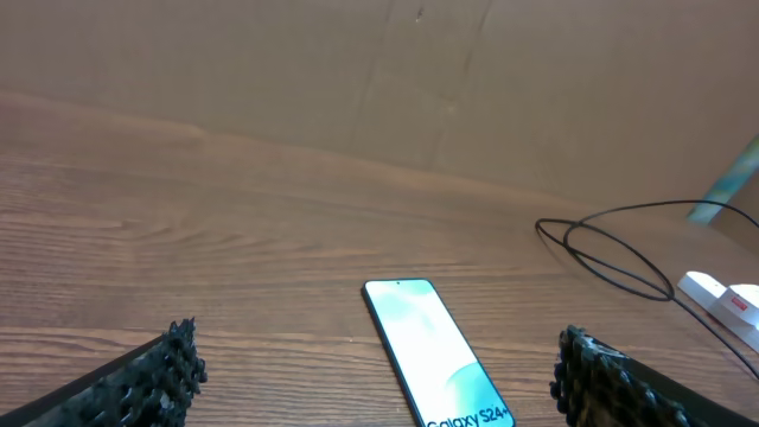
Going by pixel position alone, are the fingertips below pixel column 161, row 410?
No.
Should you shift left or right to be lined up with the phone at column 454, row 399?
Looks like right.
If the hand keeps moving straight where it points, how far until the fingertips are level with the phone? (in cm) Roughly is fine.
13cm from the fingertips.
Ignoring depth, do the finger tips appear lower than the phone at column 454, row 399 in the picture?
No.
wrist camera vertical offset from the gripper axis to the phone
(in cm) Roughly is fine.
Jog 18cm down.
